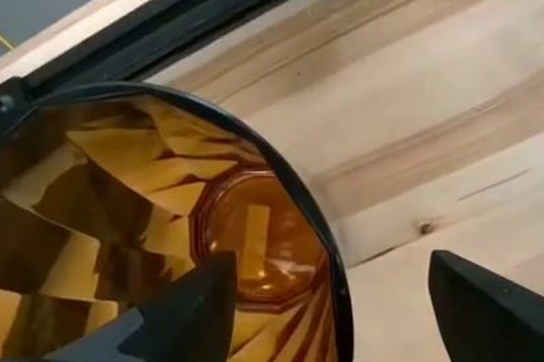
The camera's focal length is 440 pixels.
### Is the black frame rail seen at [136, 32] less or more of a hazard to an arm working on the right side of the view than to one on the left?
less

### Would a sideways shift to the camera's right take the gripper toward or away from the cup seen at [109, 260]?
away from

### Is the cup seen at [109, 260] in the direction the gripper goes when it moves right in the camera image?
no

